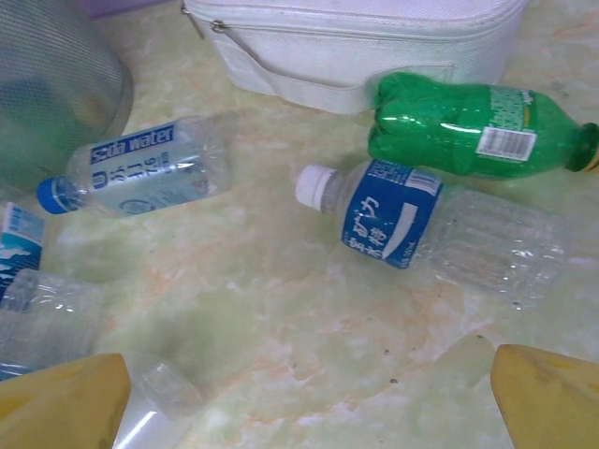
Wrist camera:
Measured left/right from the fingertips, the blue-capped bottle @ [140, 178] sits 12.5 cm left.
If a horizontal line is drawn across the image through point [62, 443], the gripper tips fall above it.
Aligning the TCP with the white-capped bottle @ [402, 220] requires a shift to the right.
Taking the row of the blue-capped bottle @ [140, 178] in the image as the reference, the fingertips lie below it.
